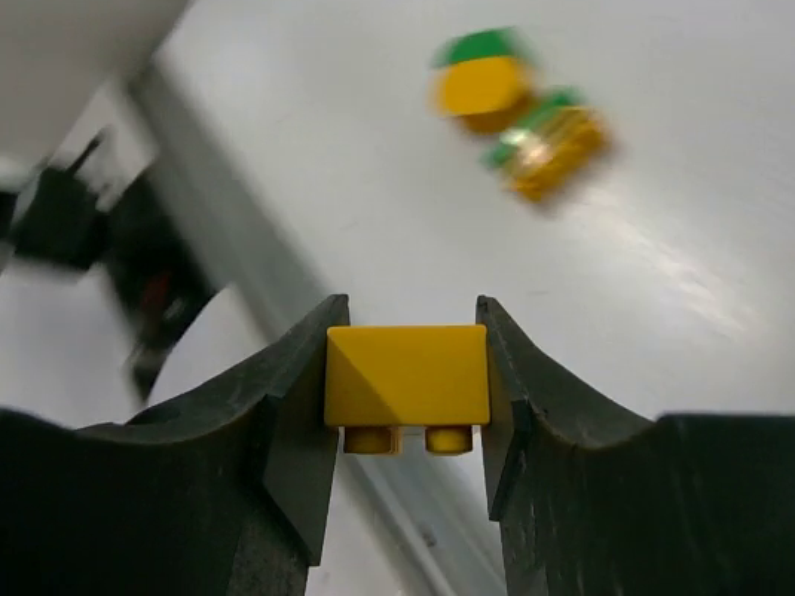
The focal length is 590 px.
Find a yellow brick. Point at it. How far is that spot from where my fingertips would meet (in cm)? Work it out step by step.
Where the fingertips would meet: at (412, 310), depth: about 14.9 cm
Yellow brick: at (390, 373), depth: about 11.4 cm
Forward = object depth - fingertip depth = 11.4 - 14.9 = -3.5 cm
Right of the fingertips: about -0.3 cm
Down from the fingertips: about 0.8 cm
Distance = sqrt(forward^2 + right^2 + down^2) = sqrt((-3.5)^2 + (-0.3)^2 + 0.8^2) = 3.6 cm
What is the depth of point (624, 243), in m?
0.322
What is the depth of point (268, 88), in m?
0.540
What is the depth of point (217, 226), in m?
0.529
